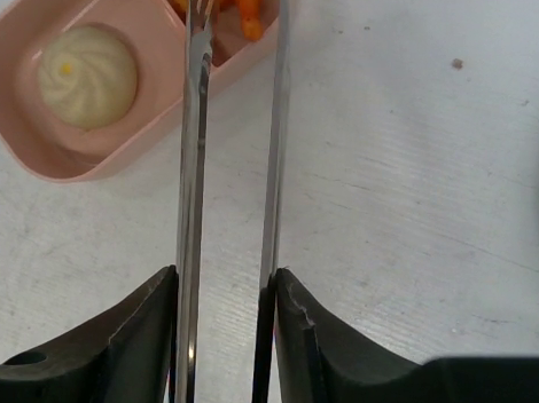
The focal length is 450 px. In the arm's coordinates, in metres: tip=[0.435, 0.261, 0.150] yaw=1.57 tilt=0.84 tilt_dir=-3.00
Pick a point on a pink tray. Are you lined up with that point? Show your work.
Pink tray: at (14, 52)
Going straight down, the gripper lands at: (266, 244)
Gap right in the picture ≈ -0.152 m
Gap up in the picture ≈ 0.115 m
Picture right, in the arm's axes = (cos(yaw), sin(yaw)) = (cos(1.57), sin(1.57)) = (0.001, 1.000)
Picture up, in the arm's axes = (-sin(yaw), cos(yaw)) = (-1.000, 0.001)
Move = gap right × picture right + gap up × picture up = -0.152 × (0.001, 1.000) + 0.115 × (-1.000, 0.001) = (-0.115, -0.152) m
Target = tip + move = (0.435, 0.261) + (-0.115, -0.152) = (0.320, 0.109) m
Distance to move = √((-0.115)² + (-0.152)²) = 0.191 m
Lined up (within 0.02 m)? 0.191 ≥ 0.02, so no
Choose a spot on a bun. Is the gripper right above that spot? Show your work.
Bun: at (86, 58)
Going straight down, the gripper lands at: (266, 244)
Gap right in the picture ≈ -0.096 m
Gap up in the picture ≈ 0.103 m
Picture right, in the arm's axes = (cos(yaw), sin(yaw)) = (cos(1.57), sin(1.57)) = (0.001, 1.000)
Picture up, in the arm's axes = (-sin(yaw), cos(yaw)) = (-1.000, 0.001)
Move = gap right × picture right + gap up × picture up = -0.096 × (0.001, 1.000) + 0.103 × (-1.000, 0.001) = (-0.103, -0.096) m
Target = tip + move = (0.435, 0.261) + (-0.103, -0.096) = (0.332, 0.165) m
Distance to move = √((-0.103)² + (-0.096)²) = 0.141 m
Lined up (within 0.02 m)? 0.141 ≥ 0.02, so no
